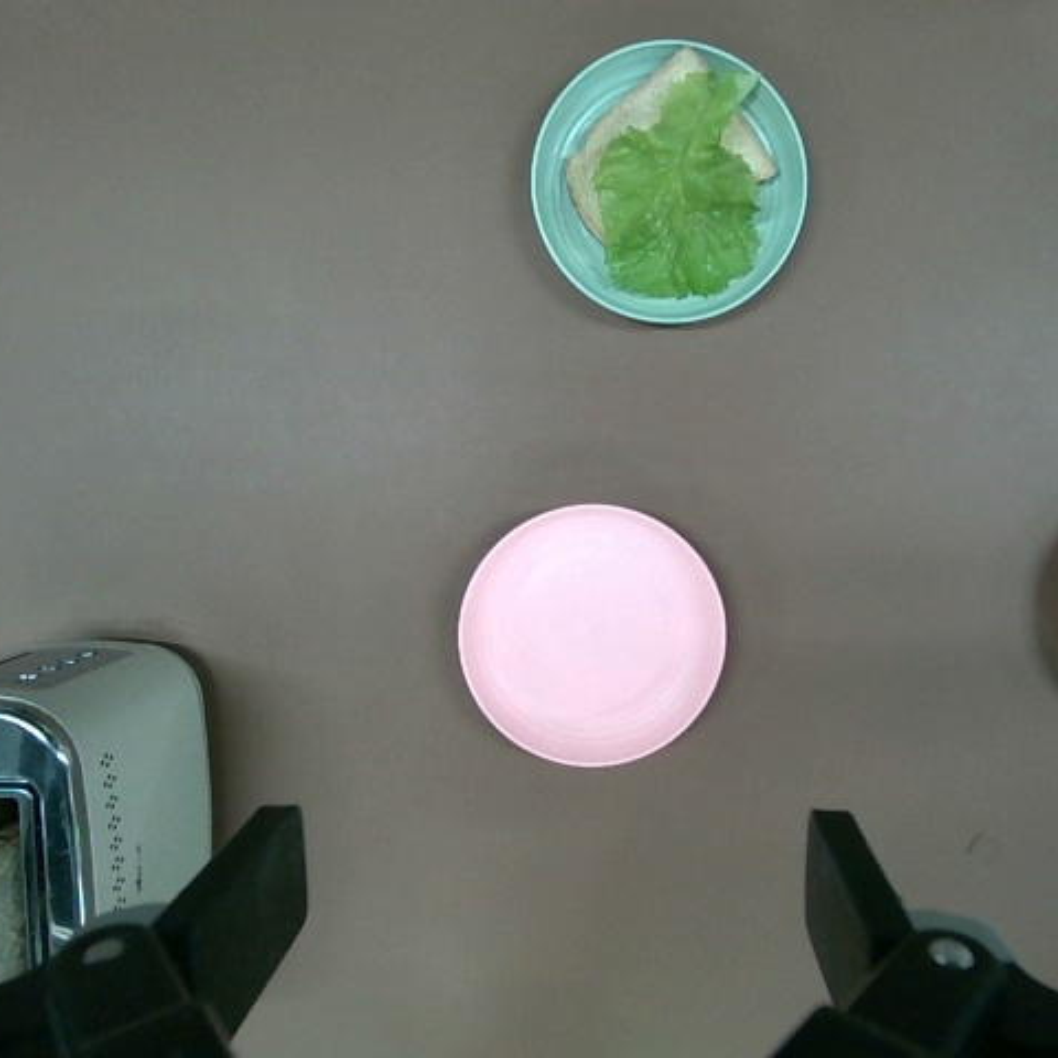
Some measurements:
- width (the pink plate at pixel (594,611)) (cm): 19.9
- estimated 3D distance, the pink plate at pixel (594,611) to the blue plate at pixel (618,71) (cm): 39.4
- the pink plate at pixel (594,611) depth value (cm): 65.4
